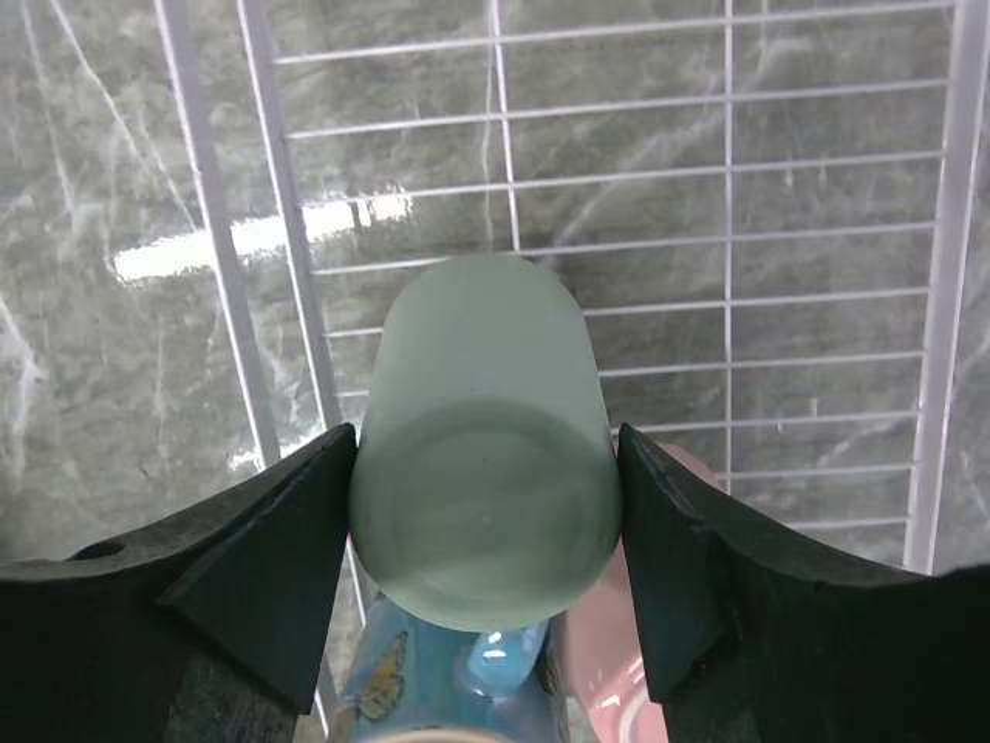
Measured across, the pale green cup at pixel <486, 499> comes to 5.4 cm.
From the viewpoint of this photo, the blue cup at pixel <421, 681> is 19.0 cm away.
